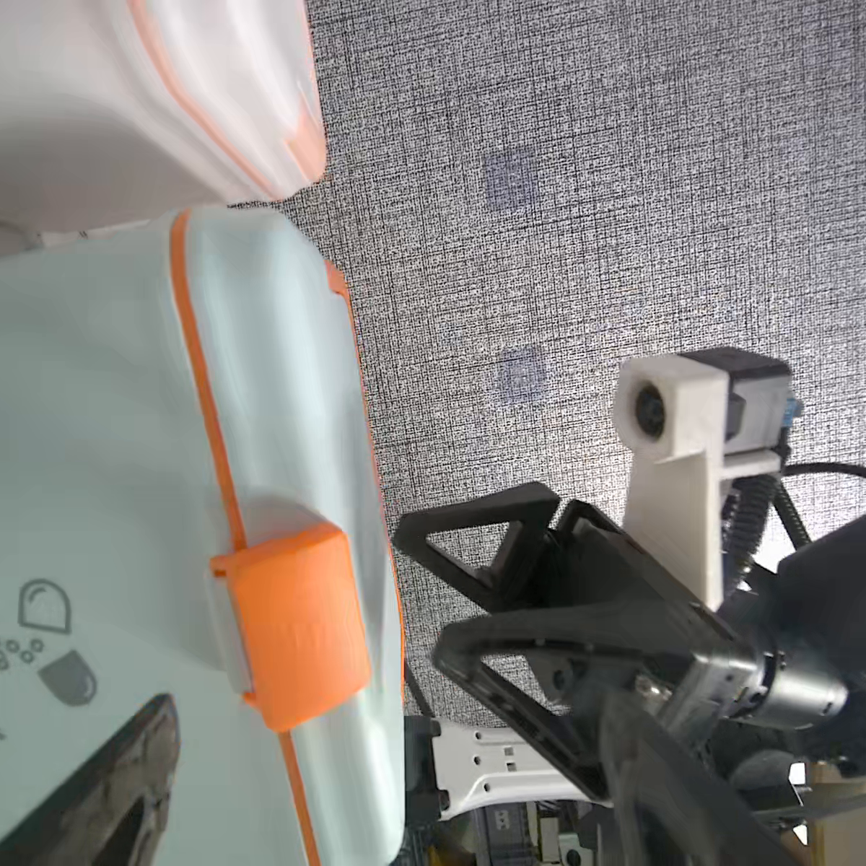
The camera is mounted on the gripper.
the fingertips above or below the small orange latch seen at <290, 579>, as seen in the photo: Below.
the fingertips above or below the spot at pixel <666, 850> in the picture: Above.
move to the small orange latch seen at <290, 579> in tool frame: Left by 2 cm, then up by 0 cm, then forward by 3 cm.
